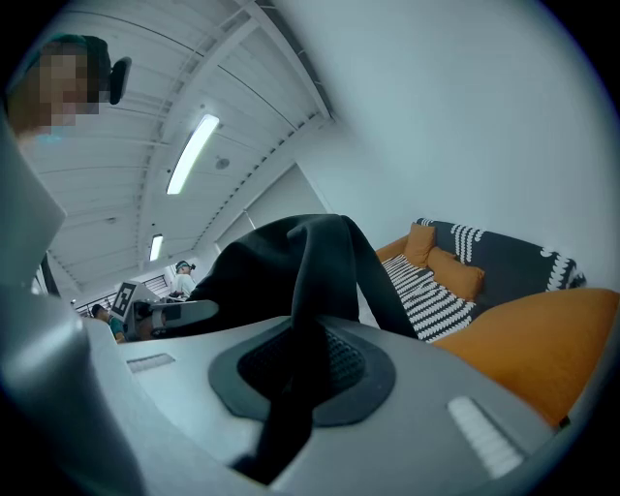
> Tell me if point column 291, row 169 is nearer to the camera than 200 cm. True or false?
False
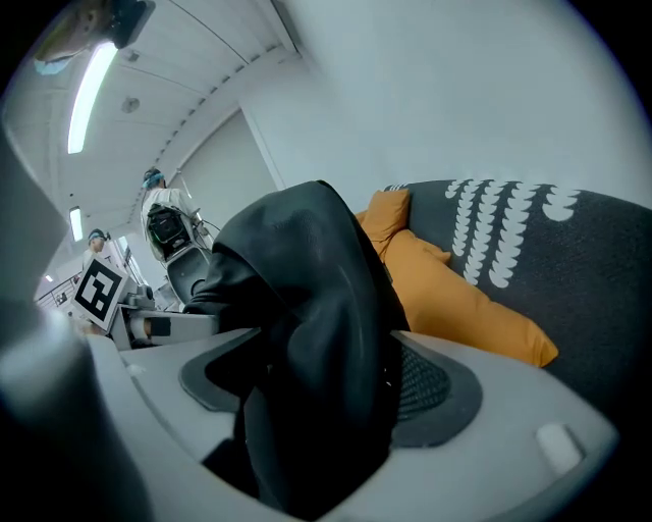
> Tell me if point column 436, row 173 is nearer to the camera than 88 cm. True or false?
True
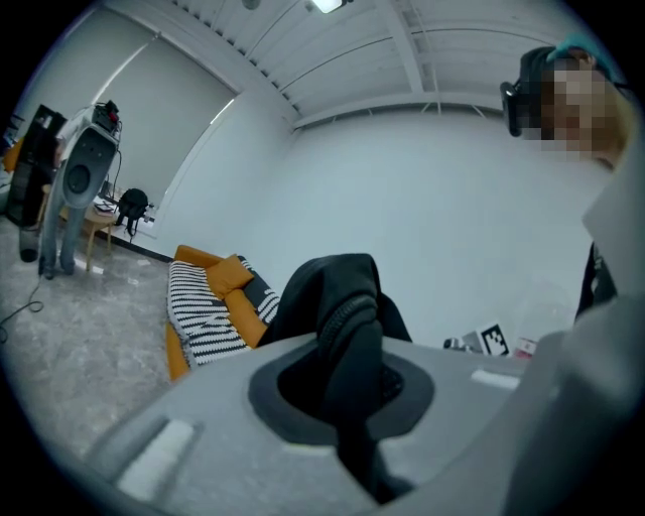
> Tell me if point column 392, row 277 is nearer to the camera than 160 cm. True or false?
True
